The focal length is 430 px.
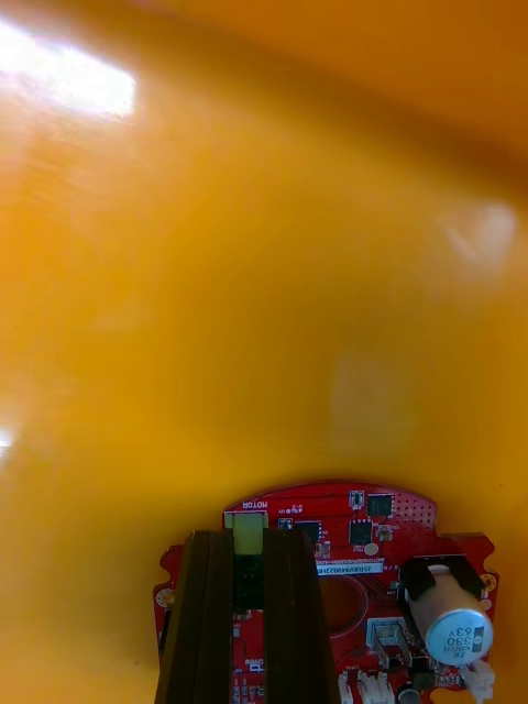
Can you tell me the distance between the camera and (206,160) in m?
0.085

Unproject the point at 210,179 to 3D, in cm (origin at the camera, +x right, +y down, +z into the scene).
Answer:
(-0.9, -3.2, 8.6)

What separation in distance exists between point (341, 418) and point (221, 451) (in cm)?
3.1

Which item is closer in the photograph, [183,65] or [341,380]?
[183,65]

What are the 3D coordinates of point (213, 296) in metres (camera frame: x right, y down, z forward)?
(-0.009, -0.010, 0.095)

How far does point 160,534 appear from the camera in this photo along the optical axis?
0.115 meters

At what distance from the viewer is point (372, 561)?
119mm

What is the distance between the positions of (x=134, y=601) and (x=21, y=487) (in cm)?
4.8

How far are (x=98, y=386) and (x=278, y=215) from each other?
5.6cm

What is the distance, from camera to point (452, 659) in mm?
110

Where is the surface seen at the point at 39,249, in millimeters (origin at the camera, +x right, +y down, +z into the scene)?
(-43, -19, 87)

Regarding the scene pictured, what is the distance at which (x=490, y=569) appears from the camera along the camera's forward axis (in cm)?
13.1

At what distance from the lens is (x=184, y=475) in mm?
110

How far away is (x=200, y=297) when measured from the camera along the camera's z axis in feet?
0.310

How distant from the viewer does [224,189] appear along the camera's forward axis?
87 mm

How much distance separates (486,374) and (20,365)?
0.112 metres

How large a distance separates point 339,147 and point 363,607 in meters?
0.122

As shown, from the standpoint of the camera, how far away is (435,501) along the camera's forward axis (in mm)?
123

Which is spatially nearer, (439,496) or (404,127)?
(404,127)

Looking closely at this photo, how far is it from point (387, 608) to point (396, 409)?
0.201 feet
